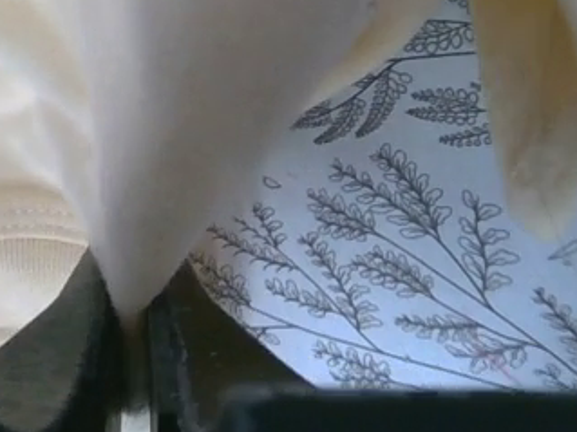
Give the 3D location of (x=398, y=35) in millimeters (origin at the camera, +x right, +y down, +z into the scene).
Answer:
(19, -32, 143)

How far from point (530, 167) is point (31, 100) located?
3.59 inches

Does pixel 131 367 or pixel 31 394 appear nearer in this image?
pixel 31 394

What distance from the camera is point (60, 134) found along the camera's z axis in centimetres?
14.1

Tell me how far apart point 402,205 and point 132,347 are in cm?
8.1

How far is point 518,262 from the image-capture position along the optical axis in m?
0.16

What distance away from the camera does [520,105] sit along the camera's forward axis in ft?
0.47

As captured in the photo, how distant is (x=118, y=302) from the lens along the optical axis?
0.10 m

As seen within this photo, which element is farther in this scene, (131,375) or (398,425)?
(131,375)

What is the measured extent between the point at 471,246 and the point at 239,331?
8.0cm

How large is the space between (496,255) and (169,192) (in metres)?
0.07

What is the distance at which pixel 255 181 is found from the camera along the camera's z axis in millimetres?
177

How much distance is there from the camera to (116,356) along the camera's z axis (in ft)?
0.31

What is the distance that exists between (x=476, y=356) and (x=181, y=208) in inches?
3.19

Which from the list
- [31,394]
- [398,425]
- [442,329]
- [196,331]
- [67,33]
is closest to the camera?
[398,425]

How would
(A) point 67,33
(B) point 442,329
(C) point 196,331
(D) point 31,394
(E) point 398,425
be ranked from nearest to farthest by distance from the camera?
(E) point 398,425, (D) point 31,394, (C) point 196,331, (A) point 67,33, (B) point 442,329

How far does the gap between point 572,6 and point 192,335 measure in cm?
7.9

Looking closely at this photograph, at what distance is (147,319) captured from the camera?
3.97 inches

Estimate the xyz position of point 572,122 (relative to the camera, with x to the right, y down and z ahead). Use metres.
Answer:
(0.046, -0.016, 0.140)

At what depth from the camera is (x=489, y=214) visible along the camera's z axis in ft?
0.52

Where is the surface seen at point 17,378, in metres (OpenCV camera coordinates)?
(-0.027, 0.017, 0.077)

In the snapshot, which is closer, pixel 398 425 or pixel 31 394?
pixel 398 425

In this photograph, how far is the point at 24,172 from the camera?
0.15 metres
